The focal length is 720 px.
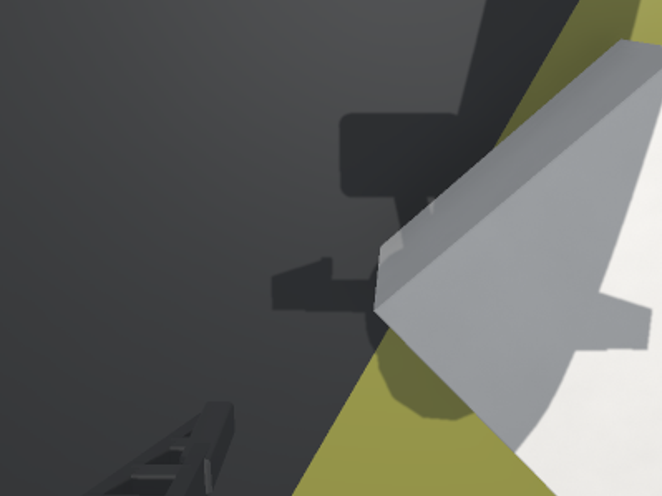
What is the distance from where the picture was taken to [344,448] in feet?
1.477

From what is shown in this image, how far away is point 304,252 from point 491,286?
133 millimetres

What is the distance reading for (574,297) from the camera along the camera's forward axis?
30.9 cm

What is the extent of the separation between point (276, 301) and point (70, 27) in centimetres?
18.4

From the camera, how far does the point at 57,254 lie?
1.401 ft

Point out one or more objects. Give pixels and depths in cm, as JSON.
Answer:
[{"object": "box", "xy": [652, 312], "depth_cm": 30.7}]

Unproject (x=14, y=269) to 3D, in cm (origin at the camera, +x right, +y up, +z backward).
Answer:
(-18.2, -1.2, -43.3)

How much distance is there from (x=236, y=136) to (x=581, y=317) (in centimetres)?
20.3

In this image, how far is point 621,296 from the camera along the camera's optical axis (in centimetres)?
30.6

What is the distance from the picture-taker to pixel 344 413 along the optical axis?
1.451ft

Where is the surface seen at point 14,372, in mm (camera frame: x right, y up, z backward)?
(-190, -74, -455)

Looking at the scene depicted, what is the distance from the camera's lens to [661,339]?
1.020 ft

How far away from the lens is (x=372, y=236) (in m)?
0.405

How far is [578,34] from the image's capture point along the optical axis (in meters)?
0.358
